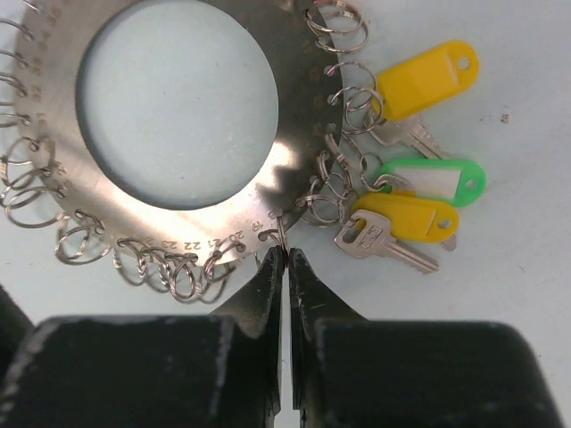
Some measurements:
[request] Sharing only one half of the picture, left or right, which half would mostly leave out the silver key at (376, 240)? Answer in JSON.
[reply] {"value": "left"}
[request] If the goal is to get the top yellow-tagged key at (442, 71) farther from the photo's vertical midline, should I tap its right or left side? Answer in JSON.
[reply] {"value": "left"}
[request] Going from the bottom of the image toward the top, which do you get to later: the top yellow-tagged key at (442, 71) or the green tag at (455, 182)? Answer in JSON.
[reply] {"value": "the top yellow-tagged key"}
[request] Zoomed in at the bottom of this image and scrolling up, which of the silver key at (376, 240) or the top yellow-tagged key at (442, 71) comes into view first? Answer in JSON.
[reply] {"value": "the silver key"}
[request] Imagine wiping the image blank with a sideways stroke beginning at the left border. Does the silver key at (376, 240) vanish ahead of the centre point? Answer in JSON.
[reply] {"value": "no"}
